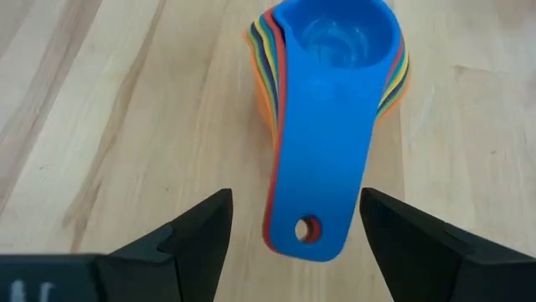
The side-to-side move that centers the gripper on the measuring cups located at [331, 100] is 1.2cm right.
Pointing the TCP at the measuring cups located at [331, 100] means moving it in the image up.
